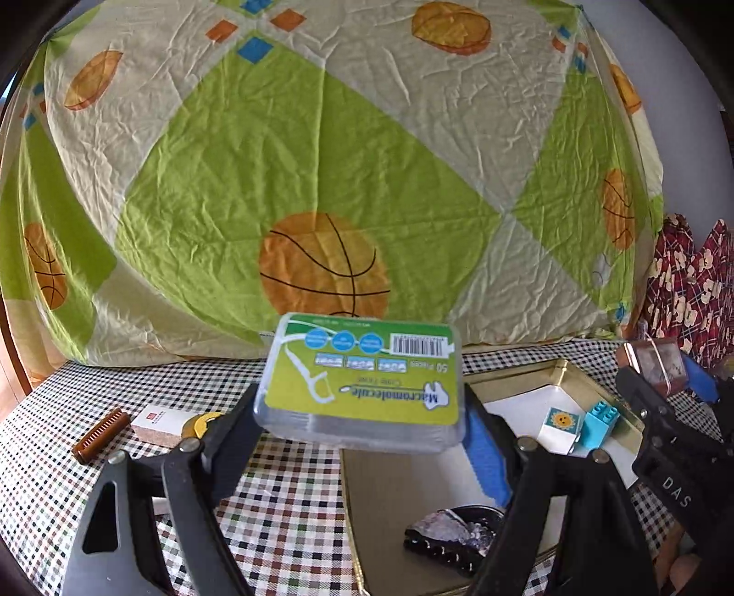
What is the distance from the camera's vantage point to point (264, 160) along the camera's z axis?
0.884ft

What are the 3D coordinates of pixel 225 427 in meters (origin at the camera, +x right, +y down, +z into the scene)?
(-0.044, 0.038, 0.081)

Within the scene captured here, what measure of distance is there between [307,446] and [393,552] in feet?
0.452

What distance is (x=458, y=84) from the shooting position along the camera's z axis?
0.258 metres

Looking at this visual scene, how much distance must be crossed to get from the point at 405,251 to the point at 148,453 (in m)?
0.375

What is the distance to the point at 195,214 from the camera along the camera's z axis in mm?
279

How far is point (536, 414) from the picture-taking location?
261mm

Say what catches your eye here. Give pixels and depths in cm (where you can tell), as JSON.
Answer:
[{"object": "green label", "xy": [367, 383], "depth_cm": 9.8}, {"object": "brown comb", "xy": [101, 435]}, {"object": "basketball-print sheet", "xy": [320, 160], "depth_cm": 27.9}, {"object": "dark hair clip", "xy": [452, 537], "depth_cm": 12.5}, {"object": "white box", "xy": [160, 423], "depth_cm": 22.3}, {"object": "gold tray", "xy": [583, 375], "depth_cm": 25.0}]

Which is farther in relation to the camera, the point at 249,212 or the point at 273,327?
the point at 273,327

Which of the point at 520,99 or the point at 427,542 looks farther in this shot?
the point at 520,99

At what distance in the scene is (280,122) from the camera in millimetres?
256

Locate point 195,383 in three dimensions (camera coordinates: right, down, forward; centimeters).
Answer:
(-23.0, 9.9, 33.9)

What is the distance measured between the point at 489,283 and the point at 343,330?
310 millimetres

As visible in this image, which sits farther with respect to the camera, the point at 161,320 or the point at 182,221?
the point at 161,320

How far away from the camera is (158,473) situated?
58 millimetres

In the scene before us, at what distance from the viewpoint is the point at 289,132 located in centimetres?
26.2

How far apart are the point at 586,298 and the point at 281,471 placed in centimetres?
53.8

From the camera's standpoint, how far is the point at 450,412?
9.1cm
